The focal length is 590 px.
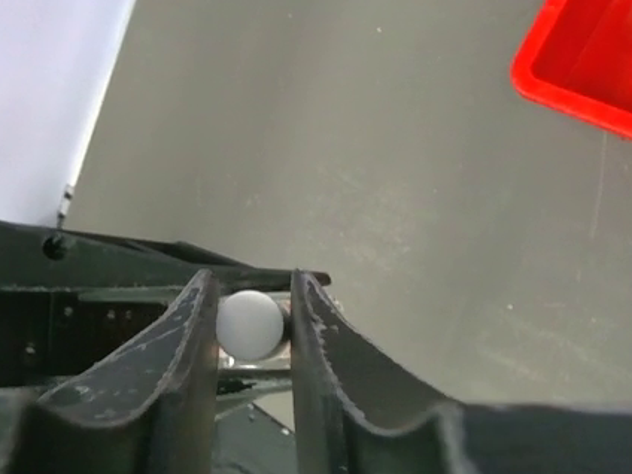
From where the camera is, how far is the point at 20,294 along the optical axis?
17.8cm

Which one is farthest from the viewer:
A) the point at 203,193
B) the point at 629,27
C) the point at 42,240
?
the point at 203,193

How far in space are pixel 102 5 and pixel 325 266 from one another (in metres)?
0.482

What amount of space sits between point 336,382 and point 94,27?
788 mm

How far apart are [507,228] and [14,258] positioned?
1.283 feet

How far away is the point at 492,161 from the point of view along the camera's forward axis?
481mm

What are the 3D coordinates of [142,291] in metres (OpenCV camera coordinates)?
(-0.052, 0.016, 0.172)

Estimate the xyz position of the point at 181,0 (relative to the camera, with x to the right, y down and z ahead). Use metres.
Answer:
(-0.161, -0.282, 0.671)

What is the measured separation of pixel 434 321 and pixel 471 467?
47.5 cm

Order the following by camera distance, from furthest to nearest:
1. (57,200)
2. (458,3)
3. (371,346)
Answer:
(57,200) > (458,3) > (371,346)

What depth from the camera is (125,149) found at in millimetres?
701

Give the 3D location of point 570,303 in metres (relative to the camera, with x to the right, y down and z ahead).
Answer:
(0.186, 0.048, 0.447)

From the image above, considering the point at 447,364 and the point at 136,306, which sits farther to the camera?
the point at 447,364

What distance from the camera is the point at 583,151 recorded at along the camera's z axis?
44.8 cm

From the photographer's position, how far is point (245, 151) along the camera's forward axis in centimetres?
60.7

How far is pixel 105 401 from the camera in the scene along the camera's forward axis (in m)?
0.070

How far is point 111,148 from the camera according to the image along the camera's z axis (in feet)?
2.346

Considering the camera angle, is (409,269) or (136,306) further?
(409,269)

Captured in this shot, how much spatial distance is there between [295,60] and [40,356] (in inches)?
18.15

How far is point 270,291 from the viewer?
0.173 m

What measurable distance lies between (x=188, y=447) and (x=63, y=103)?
795mm

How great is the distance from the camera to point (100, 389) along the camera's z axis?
0.075 m
